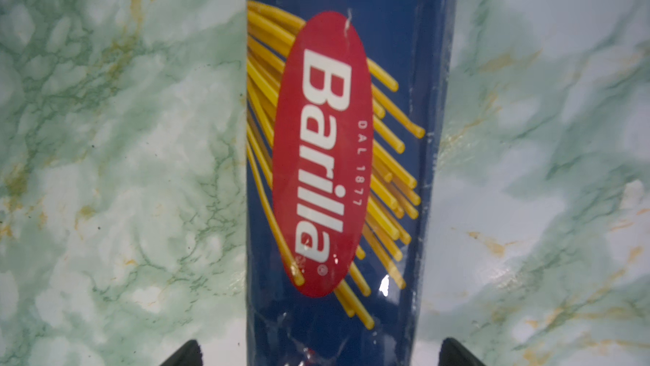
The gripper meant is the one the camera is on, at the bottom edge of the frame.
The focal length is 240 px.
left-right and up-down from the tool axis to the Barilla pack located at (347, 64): Right: 1 centimetre; up: 9 centimetres
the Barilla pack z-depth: 8 centimetres
